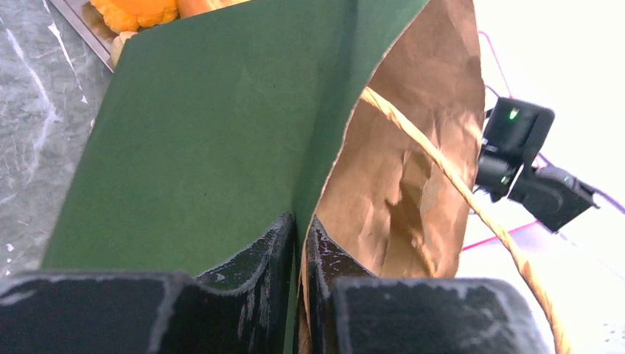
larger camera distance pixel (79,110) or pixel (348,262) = pixel (79,110)
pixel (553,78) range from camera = 0.593 metres
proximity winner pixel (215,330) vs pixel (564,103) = pixel (215,330)
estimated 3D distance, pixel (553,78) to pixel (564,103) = 0.051 metres
